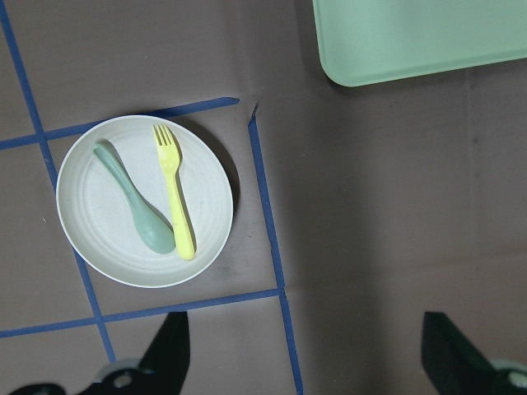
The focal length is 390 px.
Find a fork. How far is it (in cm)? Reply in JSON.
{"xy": [169, 154], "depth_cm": 43.4}
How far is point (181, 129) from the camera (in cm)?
41.9
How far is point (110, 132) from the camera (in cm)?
42.7
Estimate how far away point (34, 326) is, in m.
0.505
